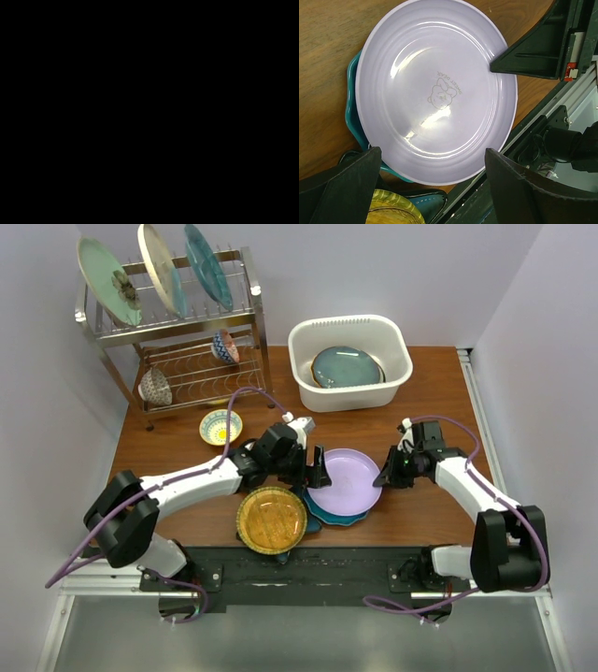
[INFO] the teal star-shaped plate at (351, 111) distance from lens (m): 0.179
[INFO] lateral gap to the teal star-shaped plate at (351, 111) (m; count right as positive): -0.077
